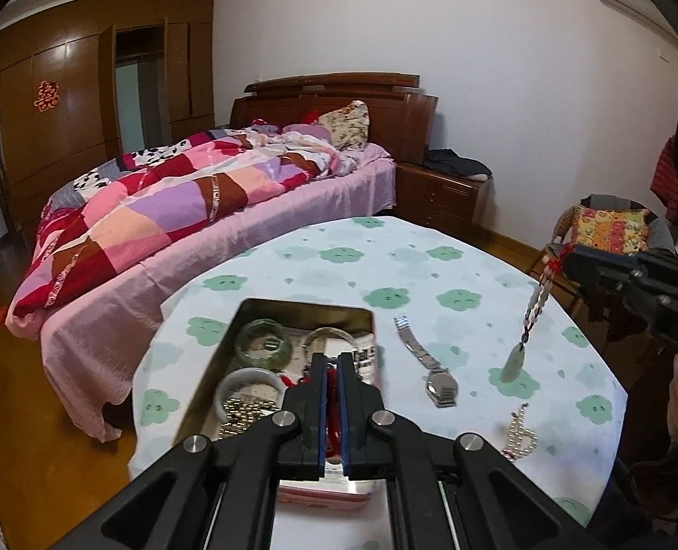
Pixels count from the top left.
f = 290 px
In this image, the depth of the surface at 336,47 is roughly 178.9 cm.
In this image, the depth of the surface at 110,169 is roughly 135.7 cm.
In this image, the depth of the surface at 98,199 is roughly 78.2 cm.
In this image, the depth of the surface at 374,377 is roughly 26.8 cm.
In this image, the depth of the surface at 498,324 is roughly 34.6 cm.
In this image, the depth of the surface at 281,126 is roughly 213.8 cm.
